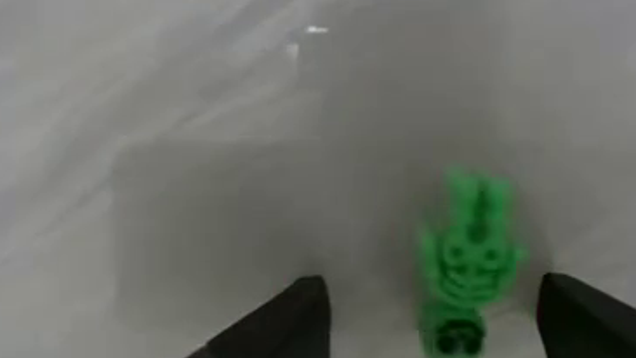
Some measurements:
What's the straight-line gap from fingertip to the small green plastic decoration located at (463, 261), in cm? approximately 1.5 cm
